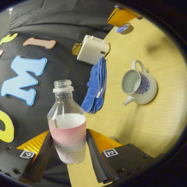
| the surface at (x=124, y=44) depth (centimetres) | 35 |
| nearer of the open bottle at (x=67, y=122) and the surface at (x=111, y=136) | open bottle at (x=67, y=122) |
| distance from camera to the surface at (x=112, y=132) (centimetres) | 29 |
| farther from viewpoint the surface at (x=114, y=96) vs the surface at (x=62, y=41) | surface at (x=62, y=41) |
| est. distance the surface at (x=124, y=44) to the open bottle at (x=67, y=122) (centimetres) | 47 |
